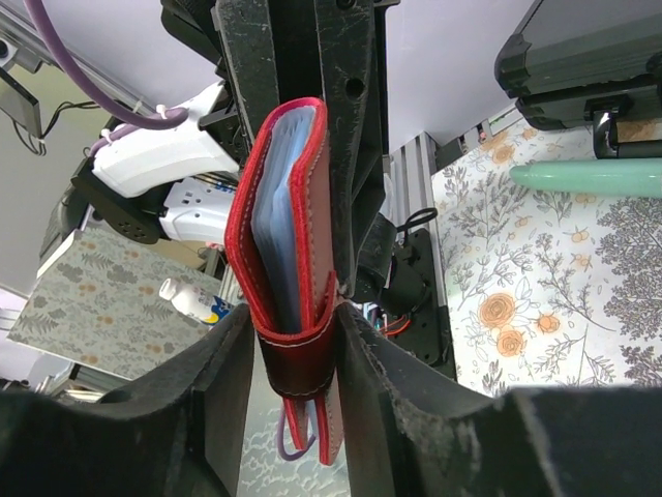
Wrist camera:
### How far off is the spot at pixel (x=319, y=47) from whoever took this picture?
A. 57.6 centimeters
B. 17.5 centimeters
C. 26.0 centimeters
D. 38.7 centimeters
B

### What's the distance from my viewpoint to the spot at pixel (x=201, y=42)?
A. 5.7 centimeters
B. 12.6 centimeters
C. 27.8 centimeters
C

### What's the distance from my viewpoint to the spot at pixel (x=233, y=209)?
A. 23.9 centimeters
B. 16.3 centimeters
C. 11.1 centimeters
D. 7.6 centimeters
C

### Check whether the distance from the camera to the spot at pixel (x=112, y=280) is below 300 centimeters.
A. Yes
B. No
A

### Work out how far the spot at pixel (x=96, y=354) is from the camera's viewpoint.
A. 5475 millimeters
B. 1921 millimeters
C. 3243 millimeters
B

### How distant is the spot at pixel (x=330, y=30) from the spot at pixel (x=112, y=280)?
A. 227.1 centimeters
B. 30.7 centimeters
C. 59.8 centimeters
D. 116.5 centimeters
A

